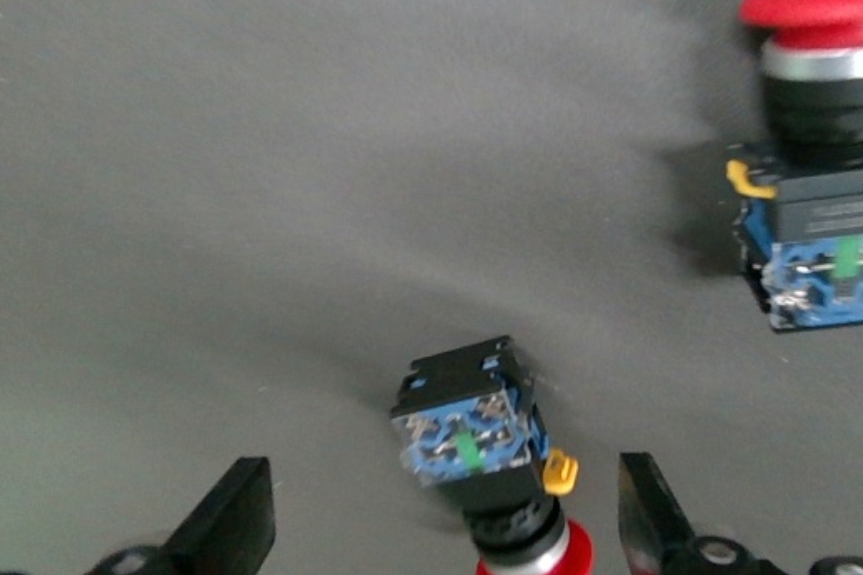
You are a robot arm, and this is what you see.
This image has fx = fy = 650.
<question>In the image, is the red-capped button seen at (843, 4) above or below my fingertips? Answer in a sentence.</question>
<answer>In the image, the red-capped button seen at (843, 4) is above the fingertips.</answer>
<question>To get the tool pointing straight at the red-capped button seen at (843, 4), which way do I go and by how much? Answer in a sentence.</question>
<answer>To aim the arm at the red-capped button seen at (843, 4), jog it 78 mm to the right and 114 mm up.</answer>
